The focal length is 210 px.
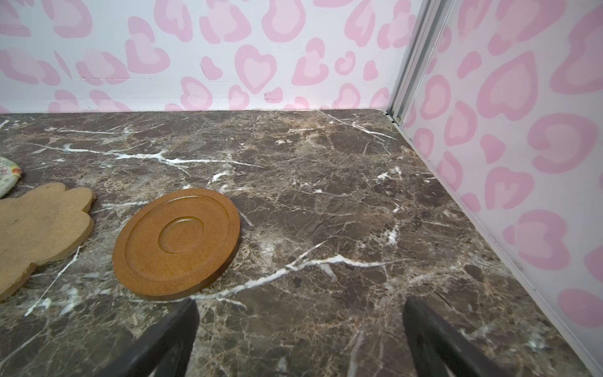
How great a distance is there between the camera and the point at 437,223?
0.24 meters

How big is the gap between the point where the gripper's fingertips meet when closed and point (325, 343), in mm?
90

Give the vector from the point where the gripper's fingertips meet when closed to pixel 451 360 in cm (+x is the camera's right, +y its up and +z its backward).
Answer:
(4.8, 0.1, 2.9)

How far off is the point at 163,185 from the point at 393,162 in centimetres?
30.7

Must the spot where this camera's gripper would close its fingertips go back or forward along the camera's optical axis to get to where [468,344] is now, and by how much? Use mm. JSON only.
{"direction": "back", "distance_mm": 29}

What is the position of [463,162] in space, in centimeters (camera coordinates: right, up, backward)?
(26.1, 3.8, -33.5)

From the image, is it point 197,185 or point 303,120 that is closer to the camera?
point 197,185

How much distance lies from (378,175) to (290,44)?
262 millimetres

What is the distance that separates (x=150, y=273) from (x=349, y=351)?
16.9 centimetres

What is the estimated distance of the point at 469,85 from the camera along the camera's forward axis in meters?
0.32

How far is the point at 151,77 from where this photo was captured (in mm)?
371

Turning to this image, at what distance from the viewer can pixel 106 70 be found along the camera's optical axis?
1.164ft

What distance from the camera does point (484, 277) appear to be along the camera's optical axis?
201 millimetres

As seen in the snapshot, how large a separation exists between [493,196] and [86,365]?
1.482ft

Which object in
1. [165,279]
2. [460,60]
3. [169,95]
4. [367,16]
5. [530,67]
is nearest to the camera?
[165,279]

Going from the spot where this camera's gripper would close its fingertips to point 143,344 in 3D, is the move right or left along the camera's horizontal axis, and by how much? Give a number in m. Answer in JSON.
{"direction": "left", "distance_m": 0.049}

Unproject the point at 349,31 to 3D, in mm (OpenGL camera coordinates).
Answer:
(87, 254, -367)

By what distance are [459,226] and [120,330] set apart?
1.092ft

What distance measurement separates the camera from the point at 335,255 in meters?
0.21

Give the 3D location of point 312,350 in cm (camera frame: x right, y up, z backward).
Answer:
(1.0, -11.2, -15.5)

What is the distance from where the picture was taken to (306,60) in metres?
0.39

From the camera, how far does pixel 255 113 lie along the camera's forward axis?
0.39 m

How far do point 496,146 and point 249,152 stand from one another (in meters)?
0.34

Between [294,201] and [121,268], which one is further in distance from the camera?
[294,201]

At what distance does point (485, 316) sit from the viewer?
17.8cm

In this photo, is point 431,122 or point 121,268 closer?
point 121,268

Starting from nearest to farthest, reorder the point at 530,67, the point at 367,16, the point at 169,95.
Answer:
the point at 530,67, the point at 367,16, the point at 169,95
